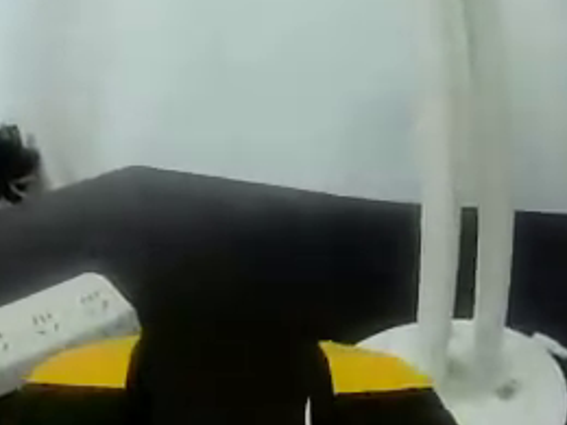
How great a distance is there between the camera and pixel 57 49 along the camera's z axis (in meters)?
1.06

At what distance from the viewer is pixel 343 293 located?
37.7 cm

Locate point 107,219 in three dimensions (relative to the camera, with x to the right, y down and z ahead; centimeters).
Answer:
(-25.3, 1.4, 63.8)

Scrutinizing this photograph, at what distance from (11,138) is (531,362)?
5.192 feet

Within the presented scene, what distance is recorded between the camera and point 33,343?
0.30m

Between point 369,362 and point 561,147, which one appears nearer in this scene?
point 369,362

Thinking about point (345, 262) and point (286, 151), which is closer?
point (345, 262)

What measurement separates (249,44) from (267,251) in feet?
1.02

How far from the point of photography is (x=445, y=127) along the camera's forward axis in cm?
17.1

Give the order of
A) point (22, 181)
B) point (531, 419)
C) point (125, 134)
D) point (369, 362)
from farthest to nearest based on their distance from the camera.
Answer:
point (22, 181) > point (125, 134) > point (531, 419) > point (369, 362)

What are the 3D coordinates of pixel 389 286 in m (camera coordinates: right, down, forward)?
(0.087, 0.063, 0.373)

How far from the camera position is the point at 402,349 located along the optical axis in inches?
10.86

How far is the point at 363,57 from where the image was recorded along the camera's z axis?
20.01 inches

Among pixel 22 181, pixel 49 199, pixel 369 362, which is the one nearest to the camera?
pixel 369 362

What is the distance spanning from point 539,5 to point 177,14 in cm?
55.8

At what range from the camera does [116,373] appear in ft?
0.29

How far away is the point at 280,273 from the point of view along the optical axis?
427mm

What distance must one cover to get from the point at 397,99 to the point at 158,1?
1.543ft

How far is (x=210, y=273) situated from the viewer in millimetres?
446

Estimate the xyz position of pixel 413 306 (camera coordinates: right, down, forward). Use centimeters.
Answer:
(10.0, 7.4, 34.1)

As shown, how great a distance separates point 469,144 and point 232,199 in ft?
1.61

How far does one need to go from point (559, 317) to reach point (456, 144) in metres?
0.19

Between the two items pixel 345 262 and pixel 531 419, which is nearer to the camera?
pixel 531 419
